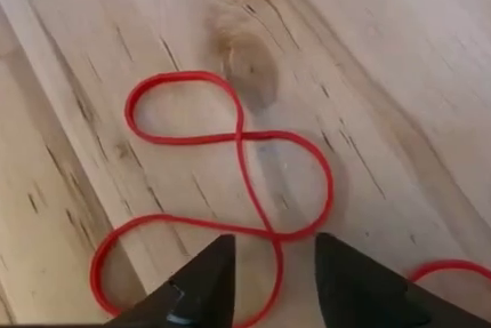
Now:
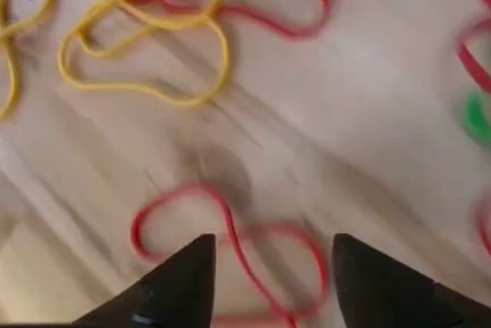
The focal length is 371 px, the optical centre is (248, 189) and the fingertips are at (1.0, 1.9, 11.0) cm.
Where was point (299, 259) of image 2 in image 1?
[306, 178]
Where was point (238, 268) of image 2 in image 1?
[235, 173]
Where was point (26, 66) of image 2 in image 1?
out of view
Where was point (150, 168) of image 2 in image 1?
[171, 43]
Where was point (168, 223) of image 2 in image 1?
[171, 105]
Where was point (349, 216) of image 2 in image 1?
[374, 145]
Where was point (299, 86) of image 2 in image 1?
[364, 2]
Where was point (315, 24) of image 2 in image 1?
out of view
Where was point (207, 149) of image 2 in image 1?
[242, 40]
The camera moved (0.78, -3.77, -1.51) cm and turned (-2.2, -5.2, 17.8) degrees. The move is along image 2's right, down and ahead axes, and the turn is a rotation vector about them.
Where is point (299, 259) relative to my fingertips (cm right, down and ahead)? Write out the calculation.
In image 1: (306, 178)
Lens distortion: small
With the camera's turn undone = (306, 178) rotated by (2.2, 5.2, -17.8) degrees = (332, 141)
Parallax in y = 141 - 259 = -118 px
Pixels from centre = 141 - 189 = -48 px
Depth = (focal length × move down - pixels from centre × move ahead) / parallax = (371 × (-3.77) - (-48) × (-1.51)) / (-118) = (-1398.67 - 72.48) / (-118) = -1471.15 / (-118) = 12.5 cm
Right of the camera = (x - centre x) × depth / focal length = (299 - 248) × 12.5 / 371 = 1.7 cm
Down from the camera = (y - centre y) × depth / focal length = (259 - 189) × 12.5 / 371 = 2.4 cm
From the fingertips = (right, down, depth) - fingertips = (1.7, 2.4, 12.5) - (1.0, 1.9, 11.0) = (0.7, 0.5, 1.5) cm
Between the fingers? maybe
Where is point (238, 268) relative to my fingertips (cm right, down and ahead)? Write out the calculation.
In image 1: (235, 173)
Lens distortion: small
With the camera's turn undone = (235, 173) rotated by (2.2, 5.2, -17.8) degrees = (262, 158)
Parallax in y = 158 - 268 = -110 px
Pixels from centre = 158 - 189 = -31 px
Depth = (focal length × move down - pixels from centre × move ahead) / parallax = (371 × (-3.77) - (-31) × (-1.51)) / (-110) = (-1398.67 - 46.81) / (-110) = -1445.48 / (-110) = 13.1 cm
Right of the camera = (x - centre x) × depth / focal length = (238 - 248) × 13.1 / 371 = -0.4 cm
Down from the camera = (y - centre y) × depth / focal length = (268 - 189) × 13.1 / 371 = 2.8 cm
From the fingertips = (right, down, depth) - fingertips = (-0.4, 2.8, 13.1) - (1.0, 1.9, 11.0) = (-1.4, 0.9, 2.1) cm
Between the fingers? no
